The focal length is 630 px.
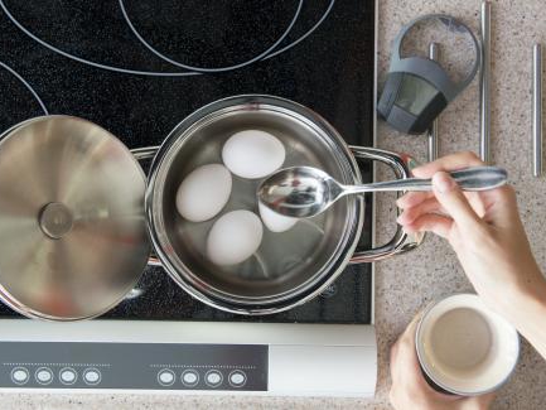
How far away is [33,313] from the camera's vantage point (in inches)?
22.4

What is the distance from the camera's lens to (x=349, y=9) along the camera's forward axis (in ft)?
2.51

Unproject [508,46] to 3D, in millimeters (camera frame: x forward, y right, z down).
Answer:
(783, 291, -196)

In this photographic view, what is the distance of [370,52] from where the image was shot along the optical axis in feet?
2.51

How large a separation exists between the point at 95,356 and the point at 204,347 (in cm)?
13

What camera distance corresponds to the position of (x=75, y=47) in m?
0.75

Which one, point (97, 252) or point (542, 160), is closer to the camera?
point (97, 252)

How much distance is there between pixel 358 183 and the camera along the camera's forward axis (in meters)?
0.65

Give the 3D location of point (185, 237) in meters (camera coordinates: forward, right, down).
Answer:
(0.70, -0.10, 0.04)

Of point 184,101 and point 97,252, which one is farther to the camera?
point 184,101

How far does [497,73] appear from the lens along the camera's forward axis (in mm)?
782

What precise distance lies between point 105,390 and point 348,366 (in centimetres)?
28

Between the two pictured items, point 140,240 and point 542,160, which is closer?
point 140,240

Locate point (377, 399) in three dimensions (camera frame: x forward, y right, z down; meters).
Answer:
(0.78, 0.13, 0.24)

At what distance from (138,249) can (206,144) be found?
14 centimetres

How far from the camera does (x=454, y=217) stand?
0.58 metres

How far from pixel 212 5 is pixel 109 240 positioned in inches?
12.3

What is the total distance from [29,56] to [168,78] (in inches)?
6.5

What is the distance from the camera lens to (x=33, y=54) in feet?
2.45

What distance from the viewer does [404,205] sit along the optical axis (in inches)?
25.6

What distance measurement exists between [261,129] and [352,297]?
0.23 meters
